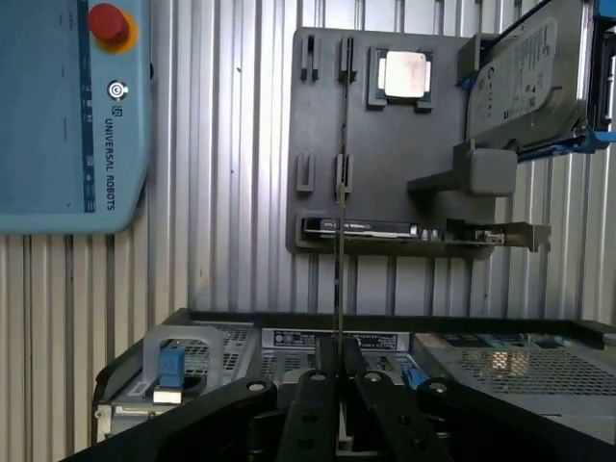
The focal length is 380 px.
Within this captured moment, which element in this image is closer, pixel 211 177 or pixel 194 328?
pixel 194 328

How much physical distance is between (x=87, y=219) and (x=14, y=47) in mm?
162

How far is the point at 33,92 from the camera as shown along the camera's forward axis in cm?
33.0

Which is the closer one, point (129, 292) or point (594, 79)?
point (594, 79)

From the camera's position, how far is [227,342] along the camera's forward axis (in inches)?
12.58

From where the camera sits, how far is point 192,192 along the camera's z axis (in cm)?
36.8

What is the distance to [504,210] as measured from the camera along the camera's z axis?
1.264ft

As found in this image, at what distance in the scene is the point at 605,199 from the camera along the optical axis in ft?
1.274

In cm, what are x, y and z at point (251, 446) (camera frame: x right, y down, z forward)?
(-1.4, 5.4, 9.6)

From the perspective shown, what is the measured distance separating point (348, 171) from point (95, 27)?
0.245 m

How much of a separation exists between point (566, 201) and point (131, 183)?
425 mm

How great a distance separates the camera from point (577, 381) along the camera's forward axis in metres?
0.265

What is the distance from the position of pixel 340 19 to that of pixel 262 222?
0.215m

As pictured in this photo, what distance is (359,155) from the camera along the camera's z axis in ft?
1.222

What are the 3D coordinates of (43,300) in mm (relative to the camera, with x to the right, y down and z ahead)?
(-256, 64, 364)

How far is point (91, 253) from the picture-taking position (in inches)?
14.39

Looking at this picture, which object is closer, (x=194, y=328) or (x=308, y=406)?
(x=308, y=406)

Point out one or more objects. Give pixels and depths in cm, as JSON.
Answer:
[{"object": "processor chip", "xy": [402, 76], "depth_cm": 35.9}, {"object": "tray", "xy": [318, 115], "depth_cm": 36.9}, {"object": "hard drive", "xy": [529, 72], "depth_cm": 27.9}, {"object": "expansion card", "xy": [361, 228], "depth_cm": 30.5}]
